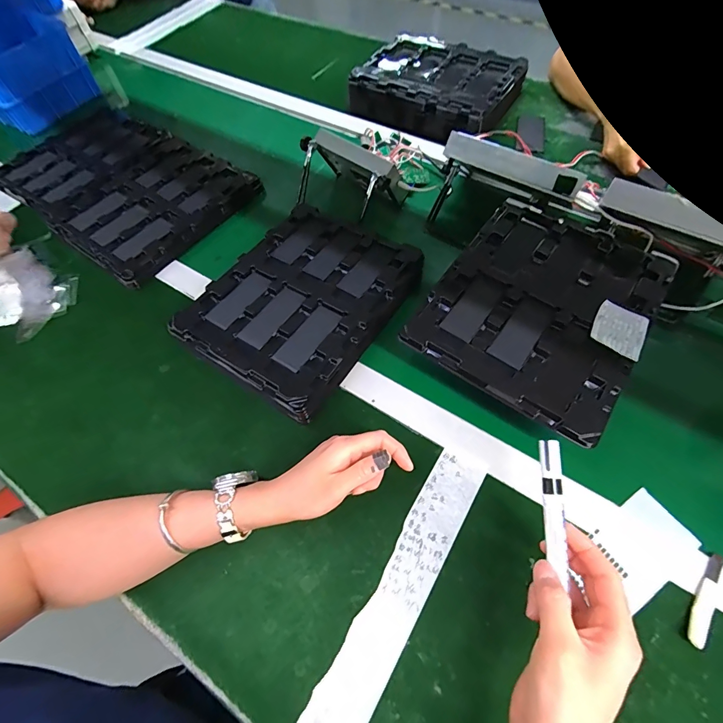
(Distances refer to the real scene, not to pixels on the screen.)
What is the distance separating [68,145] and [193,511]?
791 millimetres

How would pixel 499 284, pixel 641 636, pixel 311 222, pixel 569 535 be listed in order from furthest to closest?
pixel 311 222
pixel 499 284
pixel 641 636
pixel 569 535

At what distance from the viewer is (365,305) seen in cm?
47.2

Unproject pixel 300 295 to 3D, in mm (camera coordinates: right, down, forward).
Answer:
(-79, -85, 485)

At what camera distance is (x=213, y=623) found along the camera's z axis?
1.153ft

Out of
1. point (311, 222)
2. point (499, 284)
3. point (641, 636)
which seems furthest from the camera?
point (311, 222)

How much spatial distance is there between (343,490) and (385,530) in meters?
0.079

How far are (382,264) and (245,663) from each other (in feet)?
1.474

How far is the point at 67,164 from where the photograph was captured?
2.321 ft

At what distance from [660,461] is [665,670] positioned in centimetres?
24.9

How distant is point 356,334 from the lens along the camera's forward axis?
0.449 meters

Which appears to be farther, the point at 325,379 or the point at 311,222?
the point at 311,222

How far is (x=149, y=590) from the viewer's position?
363mm

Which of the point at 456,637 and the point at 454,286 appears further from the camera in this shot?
the point at 454,286

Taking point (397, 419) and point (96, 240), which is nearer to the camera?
point (397, 419)

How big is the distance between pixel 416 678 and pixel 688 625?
23.9 centimetres

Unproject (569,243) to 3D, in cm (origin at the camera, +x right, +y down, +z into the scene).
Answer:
(26.1, -14.8, 47.4)

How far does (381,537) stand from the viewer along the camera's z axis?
381 millimetres

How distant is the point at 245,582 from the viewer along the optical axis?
0.364 metres

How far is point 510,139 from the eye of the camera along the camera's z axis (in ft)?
2.083

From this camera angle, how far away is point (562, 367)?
0.388m

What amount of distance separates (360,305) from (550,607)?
34.6cm

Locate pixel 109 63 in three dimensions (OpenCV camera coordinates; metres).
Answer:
(-0.626, -0.739, 0.934)
